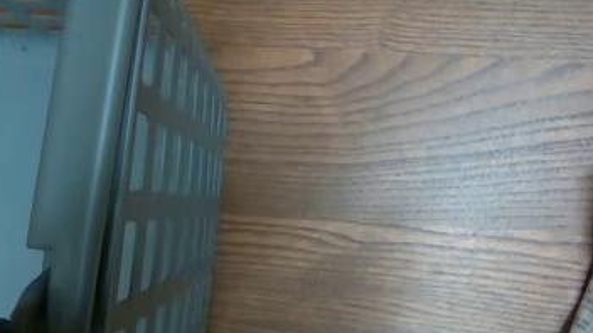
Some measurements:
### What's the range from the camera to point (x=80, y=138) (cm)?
About 12.5cm

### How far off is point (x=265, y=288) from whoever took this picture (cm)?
About 38.0cm

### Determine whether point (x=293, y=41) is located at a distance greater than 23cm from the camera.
Yes

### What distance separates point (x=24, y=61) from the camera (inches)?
About 15.4in

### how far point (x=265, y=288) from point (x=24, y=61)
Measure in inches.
About 9.3in

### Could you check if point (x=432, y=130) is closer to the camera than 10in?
No

